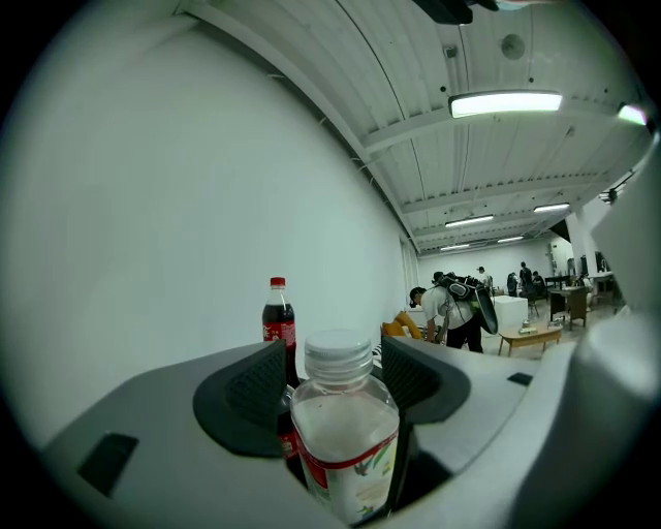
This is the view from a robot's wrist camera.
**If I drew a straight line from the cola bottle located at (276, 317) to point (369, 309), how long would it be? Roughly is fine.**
1.2 m

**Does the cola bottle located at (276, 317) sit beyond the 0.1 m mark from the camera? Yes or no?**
Yes

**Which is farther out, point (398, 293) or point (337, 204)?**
Point (398, 293)

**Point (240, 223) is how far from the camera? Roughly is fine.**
0.5 m

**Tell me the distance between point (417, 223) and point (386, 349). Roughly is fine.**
4.0 m

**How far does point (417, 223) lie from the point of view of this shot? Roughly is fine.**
3.4 m

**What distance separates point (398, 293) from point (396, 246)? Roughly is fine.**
0.9 m

